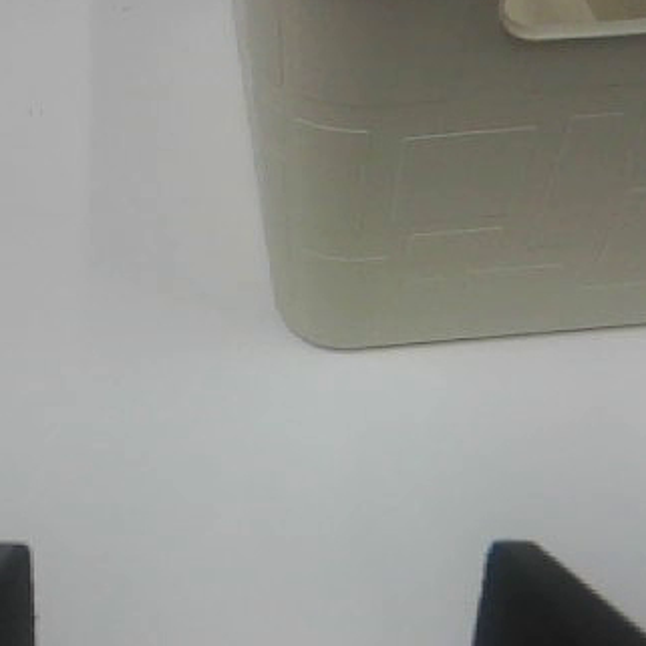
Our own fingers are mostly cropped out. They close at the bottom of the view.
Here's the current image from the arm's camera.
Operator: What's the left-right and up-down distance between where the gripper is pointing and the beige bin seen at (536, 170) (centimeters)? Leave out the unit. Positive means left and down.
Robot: [-11.0, -0.3]
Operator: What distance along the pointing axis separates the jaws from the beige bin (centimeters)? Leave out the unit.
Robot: 27.2
